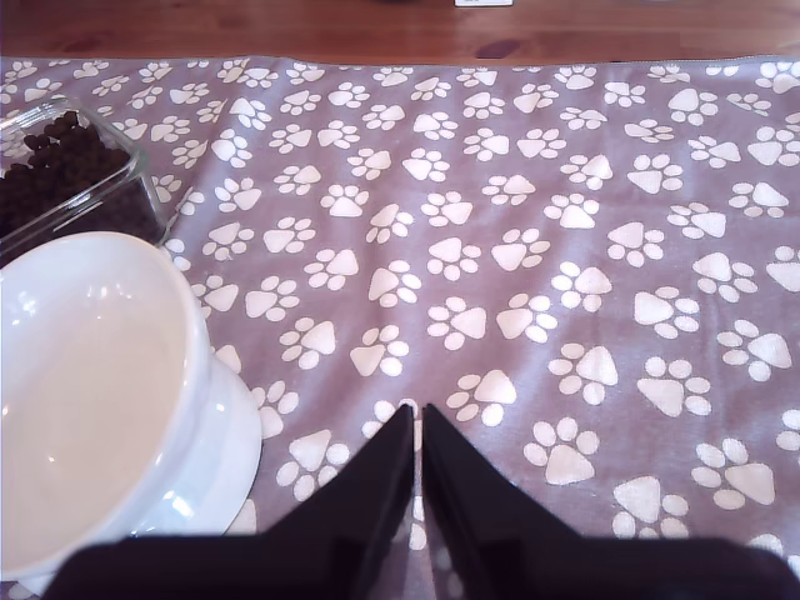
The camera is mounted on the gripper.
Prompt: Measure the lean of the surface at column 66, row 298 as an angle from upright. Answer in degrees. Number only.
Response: 33

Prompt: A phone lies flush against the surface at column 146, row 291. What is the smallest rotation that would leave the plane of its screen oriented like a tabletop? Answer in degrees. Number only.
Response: 58

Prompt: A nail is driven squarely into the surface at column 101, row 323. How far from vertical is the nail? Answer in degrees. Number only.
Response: 37

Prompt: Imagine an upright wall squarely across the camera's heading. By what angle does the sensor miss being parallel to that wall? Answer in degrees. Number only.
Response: 50

